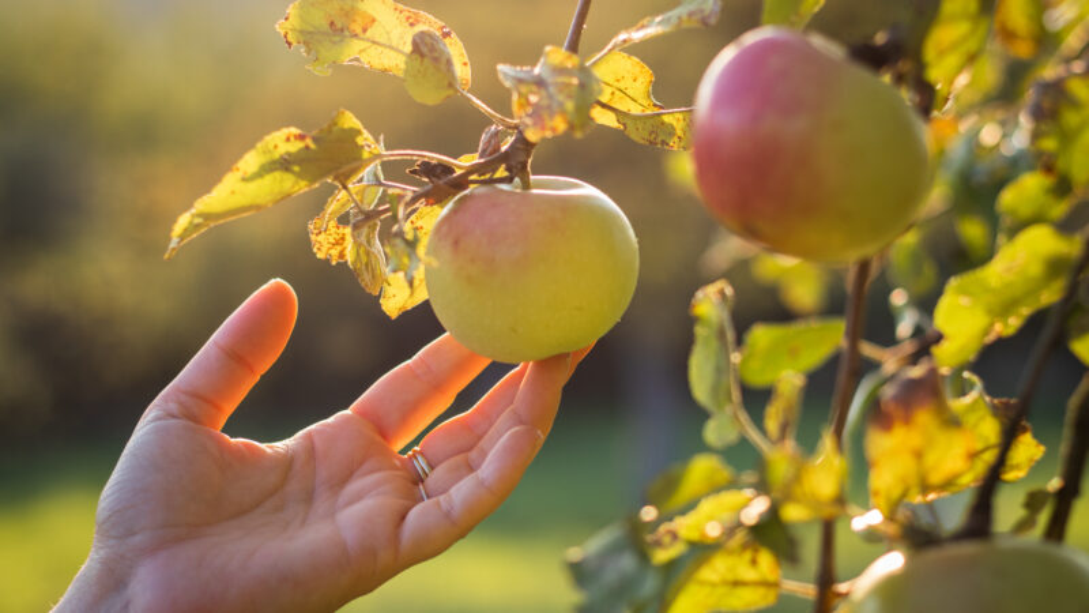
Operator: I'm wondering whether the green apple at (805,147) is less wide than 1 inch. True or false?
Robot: false
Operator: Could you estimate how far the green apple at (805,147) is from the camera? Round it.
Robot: 16 inches
